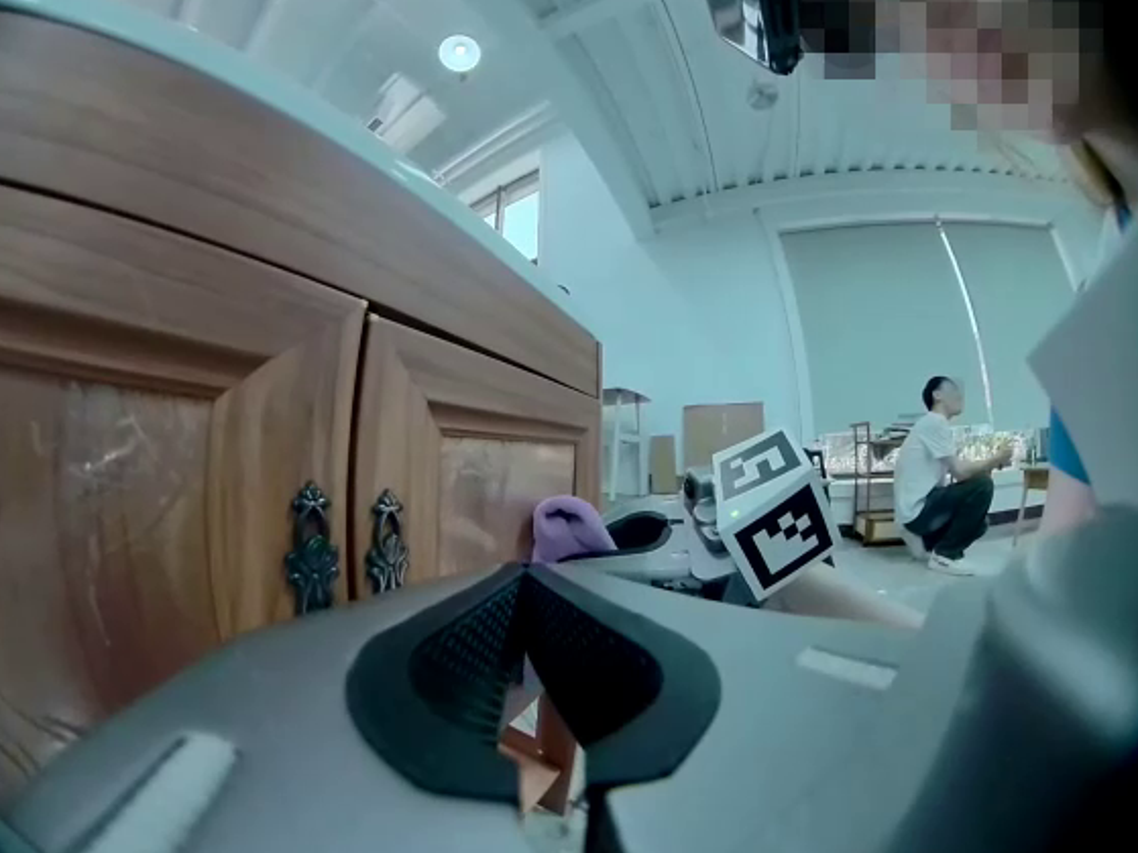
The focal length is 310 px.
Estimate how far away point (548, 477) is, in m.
0.268
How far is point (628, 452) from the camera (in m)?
2.523
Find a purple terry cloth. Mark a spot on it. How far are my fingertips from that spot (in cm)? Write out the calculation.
Where the fingertips would meet: at (545, 553), depth ≈ 11.0 cm
Purple terry cloth: at (569, 524), depth ≈ 22.5 cm
Ahead = object depth - fingertip depth = 22.5 - 11.0 = 11.5 cm
Right of the fingertips ≈ 2.6 cm
Down from the fingertips ≈ 3.2 cm
Total distance = √(ahead² + right² + down²) = √(11.5² + 2.6² + 3.2²) = 12.2 cm
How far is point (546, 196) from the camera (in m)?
3.377
